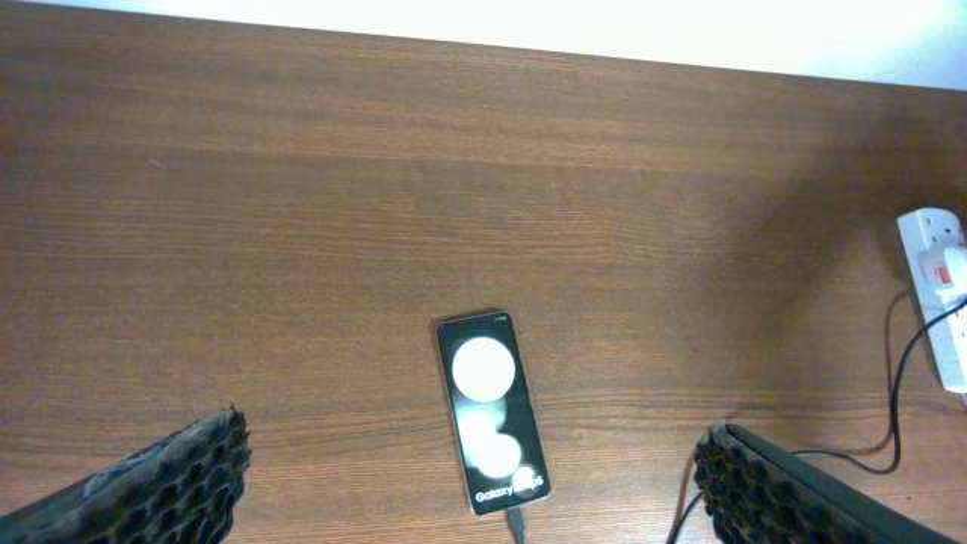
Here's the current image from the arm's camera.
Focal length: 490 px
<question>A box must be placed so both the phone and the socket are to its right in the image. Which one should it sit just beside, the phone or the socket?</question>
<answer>the phone</answer>
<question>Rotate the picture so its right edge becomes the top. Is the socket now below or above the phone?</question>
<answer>above</answer>
